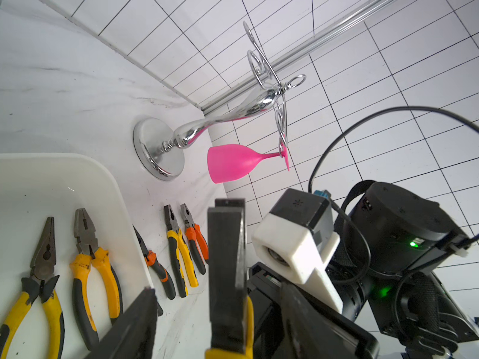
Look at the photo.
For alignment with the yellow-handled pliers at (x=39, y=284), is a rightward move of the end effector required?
nope
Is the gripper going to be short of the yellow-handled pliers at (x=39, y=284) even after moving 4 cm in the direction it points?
yep
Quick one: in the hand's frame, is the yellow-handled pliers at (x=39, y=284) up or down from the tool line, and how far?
10.9 cm down
